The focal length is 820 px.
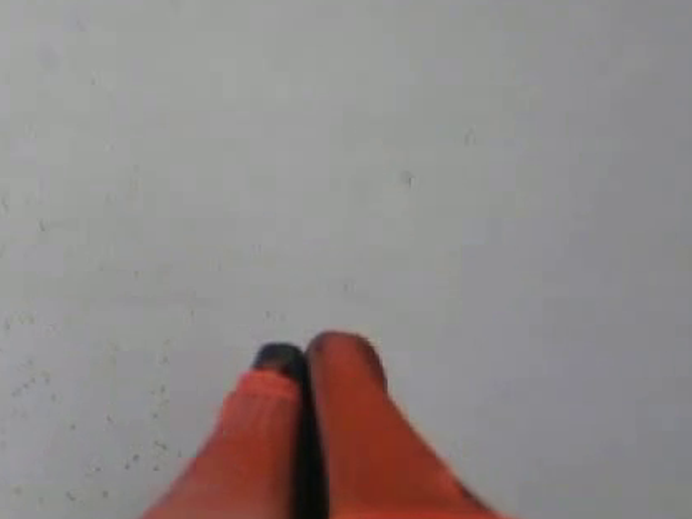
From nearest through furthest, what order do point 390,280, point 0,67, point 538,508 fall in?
point 538,508 < point 390,280 < point 0,67

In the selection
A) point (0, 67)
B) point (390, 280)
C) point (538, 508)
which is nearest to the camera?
point (538, 508)

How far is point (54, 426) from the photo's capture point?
37.4cm

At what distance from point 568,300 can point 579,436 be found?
6.2cm

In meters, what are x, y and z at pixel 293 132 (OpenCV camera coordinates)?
(-0.027, -0.067, 0.426)

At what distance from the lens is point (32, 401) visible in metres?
0.378

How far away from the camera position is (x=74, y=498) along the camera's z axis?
36.4 cm

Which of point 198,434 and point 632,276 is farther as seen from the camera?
point 632,276

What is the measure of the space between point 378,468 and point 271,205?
13.09 inches

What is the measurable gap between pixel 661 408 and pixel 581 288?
6.2 centimetres

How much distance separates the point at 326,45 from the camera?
442mm

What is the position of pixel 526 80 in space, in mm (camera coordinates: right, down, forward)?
(96, -96, 438)

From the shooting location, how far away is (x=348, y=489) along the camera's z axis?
8.5 centimetres

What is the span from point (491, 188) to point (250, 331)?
14.1cm

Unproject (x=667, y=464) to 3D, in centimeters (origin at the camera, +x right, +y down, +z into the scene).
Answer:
(13.9, 8.8, 37.6)

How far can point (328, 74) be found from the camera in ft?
1.434

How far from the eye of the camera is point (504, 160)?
1.388ft

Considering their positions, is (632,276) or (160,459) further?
(632,276)

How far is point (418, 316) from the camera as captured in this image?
395mm

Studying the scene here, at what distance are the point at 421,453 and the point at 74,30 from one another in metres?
0.413

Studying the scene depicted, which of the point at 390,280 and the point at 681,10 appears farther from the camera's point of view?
the point at 681,10

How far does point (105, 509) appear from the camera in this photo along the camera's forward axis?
0.363 metres

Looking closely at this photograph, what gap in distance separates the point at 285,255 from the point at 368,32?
13.7cm
